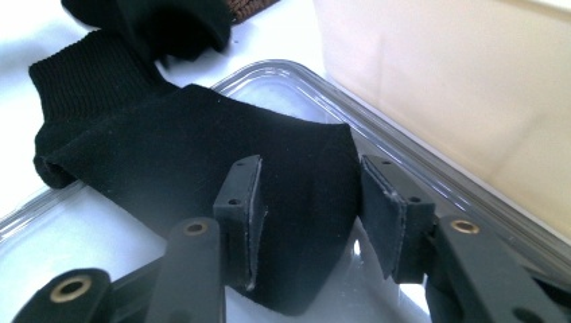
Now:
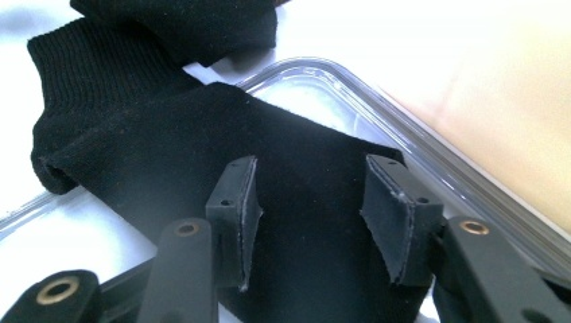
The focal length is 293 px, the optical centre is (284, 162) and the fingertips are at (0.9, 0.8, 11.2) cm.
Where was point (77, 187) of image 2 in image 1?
[75, 182]
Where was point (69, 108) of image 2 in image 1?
[65, 119]
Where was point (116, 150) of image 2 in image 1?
[106, 147]
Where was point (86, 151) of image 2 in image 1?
[80, 148]
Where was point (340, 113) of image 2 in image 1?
[300, 104]
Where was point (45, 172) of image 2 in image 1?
[45, 170]
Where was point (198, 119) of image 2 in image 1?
[176, 118]
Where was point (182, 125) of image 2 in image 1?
[163, 125]
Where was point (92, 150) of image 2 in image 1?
[85, 147]
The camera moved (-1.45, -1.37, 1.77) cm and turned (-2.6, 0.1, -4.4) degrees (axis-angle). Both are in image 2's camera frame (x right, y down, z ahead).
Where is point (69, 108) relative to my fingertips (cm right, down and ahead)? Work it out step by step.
Same point in image 1: (65, 119)
Lens distortion: small
Corrected for the turn = (65, 119) rotated by (2.6, -0.1, 4.4) degrees = (67, 88)
Disparity in y = 88 - 108 = -20 px
Pixels from centre = 88 - 162 = -74 px
Depth = (focal length × move down - pixels from centre × move ahead) / disparity = (293 × (-1.37) - (-74) × 1.77) / (-20) = (-401.41 - (-130.98)) / (-20) = -270.43 / (-20) = 13.5 cm
Right of the camera = (x - centre x) × depth / focal length = (69 - 284) × 13.5 / 293 = -9.9 cm
Down from the camera = (y - centre y) × depth / focal length = (108 - 162) × 13.5 / 293 = -2.5 cm
From the fingertips = (right, down, depth) - fingertips = (-9.9, -2.5, 13.5) - (0.9, 0.8, 11.2) = (-10.8, -3.3, 2.3) cm
Is that point where the fingertips would close? no
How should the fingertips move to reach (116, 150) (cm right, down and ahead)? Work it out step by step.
Same point in image 1: (106, 147)
Lens distortion: small
Corrected for the turn = (106, 147) rotated by (2.6, -0.1, 4.4) degrees = (107, 120)
Disparity in y = 120 - 150 = -30 px
Pixels from centre = 120 - 162 = -42 px
Depth = (focal length × move down - pixels from centre × move ahead) / disparity = (293 × (-1.37) - (-42) × 1.77) / (-30) = (-401.41 - (-74.34)) / (-30) = -327.07 / (-30) = 10.9 cm
Right of the camera = (x - centre x) × depth / focal length = (116 - 284) × 10.9 / 293 = -6.2 cm
Down from the camera = (y - centre y) × depth / focal length = (150 - 162) × 10.9 / 293 = -0.4 cm
From the fingertips = (right, down, depth) - fingertips = (-6.2, -0.4, 10.9) - (0.9, 0.8, 11.2) = (-7.1, -1.2, -0.3) cm
Is that point where the fingertips would close? no
